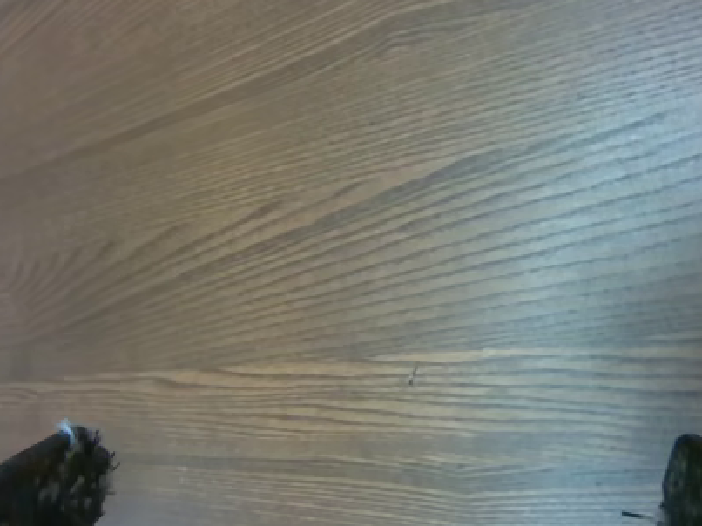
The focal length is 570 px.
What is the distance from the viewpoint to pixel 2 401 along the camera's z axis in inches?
24.76

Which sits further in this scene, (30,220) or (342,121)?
(30,220)

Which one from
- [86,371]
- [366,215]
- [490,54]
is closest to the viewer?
[490,54]

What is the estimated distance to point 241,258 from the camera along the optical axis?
17.56 inches

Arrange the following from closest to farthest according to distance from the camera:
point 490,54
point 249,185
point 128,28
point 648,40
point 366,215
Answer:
point 648,40, point 490,54, point 366,215, point 249,185, point 128,28

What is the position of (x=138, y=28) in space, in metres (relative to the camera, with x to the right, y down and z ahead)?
(-0.180, -0.200, 0.491)

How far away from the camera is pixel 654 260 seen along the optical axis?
0.970 feet

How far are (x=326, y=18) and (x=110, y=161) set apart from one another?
0.805 feet

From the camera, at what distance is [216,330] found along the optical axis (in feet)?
1.521

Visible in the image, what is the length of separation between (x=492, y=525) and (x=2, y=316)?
0.538 meters

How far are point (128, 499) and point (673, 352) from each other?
1.562ft

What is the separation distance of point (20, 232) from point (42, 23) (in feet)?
0.676

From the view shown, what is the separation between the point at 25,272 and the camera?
1.948 feet

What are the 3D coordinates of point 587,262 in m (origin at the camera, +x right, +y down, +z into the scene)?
(0.136, -0.001, 0.314)

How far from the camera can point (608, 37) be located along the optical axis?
11.83 inches

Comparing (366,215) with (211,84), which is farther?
(211,84)

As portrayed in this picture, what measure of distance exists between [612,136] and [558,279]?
0.282ft

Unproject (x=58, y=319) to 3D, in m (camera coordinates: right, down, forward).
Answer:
(-0.283, 0.055, 0.571)

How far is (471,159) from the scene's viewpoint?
34.6cm

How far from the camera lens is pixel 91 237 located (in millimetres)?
538

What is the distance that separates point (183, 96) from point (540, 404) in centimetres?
35.9

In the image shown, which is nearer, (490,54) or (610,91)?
(610,91)

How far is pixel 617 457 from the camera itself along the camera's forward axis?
0.311m
